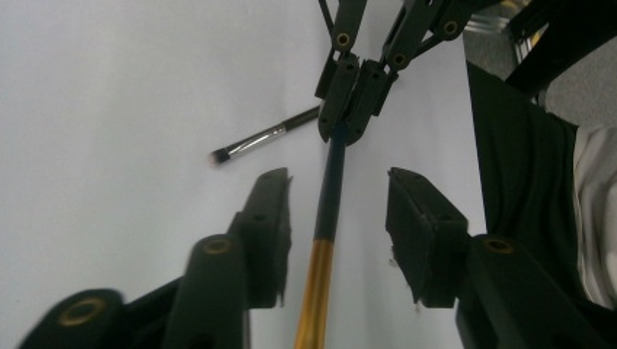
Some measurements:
### i need the depth for the small silver-ferruled brush at (251,144)
(A) 20.5 cm (B) 34.7 cm
A

### Which is nearer in depth, pixel (447,45) or pixel (344,23)?
(A) pixel (344,23) (B) pixel (447,45)
A

### What's the spatial distance between pixel (22,329) and the small silver-ferruled brush at (251,144)?
(A) 6.8 cm (B) 14.8 cm (C) 3.1 cm (D) 1.4 cm
B

### Please determine whether pixel (22,329) is closer to the camera than pixel (166,79).
(A) No (B) Yes
B

### Tell me which of pixel (373,301) and pixel (421,109) is more distant from the lens.
(A) pixel (421,109) (B) pixel (373,301)
A

### Say whether pixel (354,165) is located less than 10 cm from the camera that shot this.
(A) No (B) Yes
A

### How far does pixel (344,23) sit from pixel (354,165)?
(A) 21.2 cm (B) 10.6 cm (C) 42.2 cm
B

### How far are pixel (373,301) and pixel (447,45) from each other?
(A) 21.9 cm (B) 31.4 cm
A

